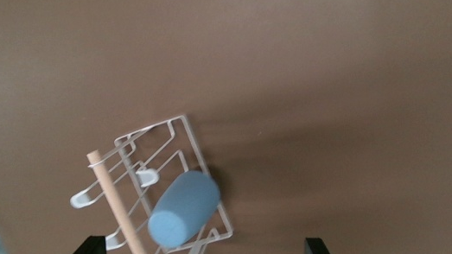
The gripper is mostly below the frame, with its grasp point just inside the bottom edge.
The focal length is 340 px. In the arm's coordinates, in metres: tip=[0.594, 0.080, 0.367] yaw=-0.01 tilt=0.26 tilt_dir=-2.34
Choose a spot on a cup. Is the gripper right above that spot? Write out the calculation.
Cup: pixel (182, 208)
Spot straight below the gripper: (263, 93)
Error right in the picture ~ -0.092 m
Error up in the picture ~ -0.123 m
Picture right, in the arm's axes = (cos(yaw), sin(yaw)) = (cos(-0.01), sin(-0.01)) = (1.000, -0.010)
Picture up, in the arm's axes = (-sin(yaw), cos(yaw)) = (0.010, 1.000)
Move = error right * picture right + error up * picture up = -0.092 * (1.000, -0.010) + (-0.123) * (0.010, 1.000) = (-0.093, -0.122) m
New position = tip + move = (0.594, 0.080) + (-0.093, -0.122) = (0.501, -0.042) m
Length of the move = sqrt((-0.093)**2 + (-0.122)**2) = 0.153 m
Lined up (within 0.02 m)? 0.153 >= 0.02, so no
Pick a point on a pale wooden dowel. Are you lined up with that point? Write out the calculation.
Pale wooden dowel: pixel (130, 238)
Spot straight below the gripper: (263, 93)
Error right in the picture ~ -0.149 m
Error up in the picture ~ -0.147 m
Picture right, in the arm's axes = (cos(yaw), sin(yaw)) = (cos(-0.01), sin(-0.01)) = (1.000, -0.010)
Picture up, in the arm's axes = (-sin(yaw), cos(yaw)) = (0.010, 1.000)
Move = error right * picture right + error up * picture up = -0.149 * (1.000, -0.010) + (-0.147) * (0.010, 1.000) = (-0.150, -0.146) m
New position = tip + move = (0.594, 0.080) + (-0.150, -0.146) = (0.444, -0.066) m
Length of the move = sqrt((-0.150)**2 + (-0.146)**2) = 0.209 m
Lined up (within 0.02 m)? 0.209 >= 0.02, so no
